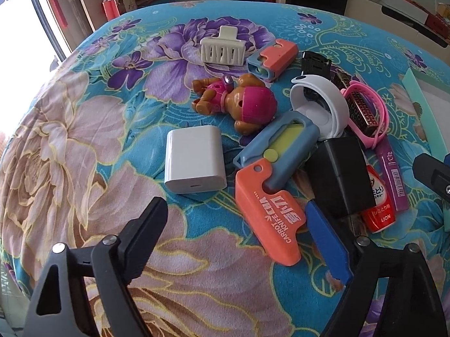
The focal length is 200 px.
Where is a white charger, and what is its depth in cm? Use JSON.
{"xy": [195, 162], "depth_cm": 12.9}
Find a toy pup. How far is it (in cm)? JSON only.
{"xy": [238, 104], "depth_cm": 15.0}
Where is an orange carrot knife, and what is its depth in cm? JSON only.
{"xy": [270, 213], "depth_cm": 11.3}
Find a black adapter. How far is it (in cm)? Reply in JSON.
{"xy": [341, 175], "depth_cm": 10.8}
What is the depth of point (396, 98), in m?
0.197
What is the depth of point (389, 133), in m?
0.170
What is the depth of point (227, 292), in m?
0.103
